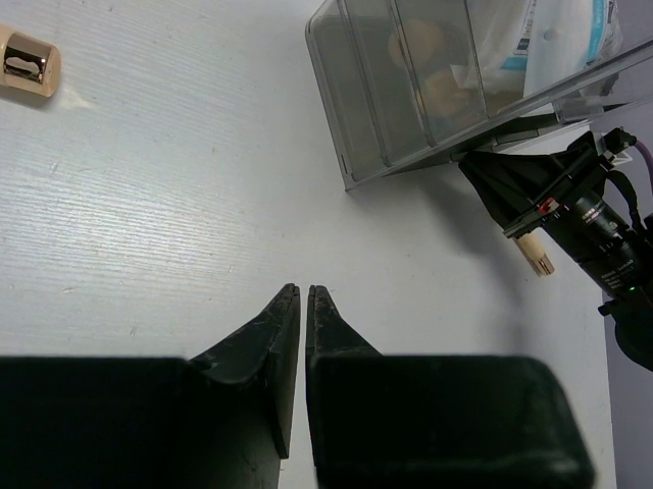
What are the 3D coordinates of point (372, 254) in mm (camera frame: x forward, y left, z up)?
(393, -53, -6)

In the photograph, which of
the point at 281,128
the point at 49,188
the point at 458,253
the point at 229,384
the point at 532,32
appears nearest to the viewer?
the point at 229,384

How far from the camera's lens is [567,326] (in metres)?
0.549

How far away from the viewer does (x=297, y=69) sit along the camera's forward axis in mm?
379

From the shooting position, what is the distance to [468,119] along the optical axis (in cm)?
26.5

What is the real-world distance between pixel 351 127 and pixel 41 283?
268 millimetres

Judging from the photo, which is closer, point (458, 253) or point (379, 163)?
point (379, 163)

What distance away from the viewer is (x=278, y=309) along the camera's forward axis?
0.115 metres

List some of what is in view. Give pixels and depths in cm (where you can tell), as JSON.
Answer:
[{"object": "clear drawer box", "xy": [367, 113]}, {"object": "short beige stub", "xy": [536, 256], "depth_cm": 51.1}]

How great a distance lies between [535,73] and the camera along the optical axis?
30.2cm

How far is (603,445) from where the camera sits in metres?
0.558

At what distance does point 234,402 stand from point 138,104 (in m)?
0.312

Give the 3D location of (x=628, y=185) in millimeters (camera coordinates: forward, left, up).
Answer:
(368, -287, 58)

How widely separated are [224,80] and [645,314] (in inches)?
15.98

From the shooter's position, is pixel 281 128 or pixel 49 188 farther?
pixel 281 128

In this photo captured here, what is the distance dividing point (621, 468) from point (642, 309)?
0.415 meters

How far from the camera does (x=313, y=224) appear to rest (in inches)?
14.32

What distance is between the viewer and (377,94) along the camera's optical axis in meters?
0.326
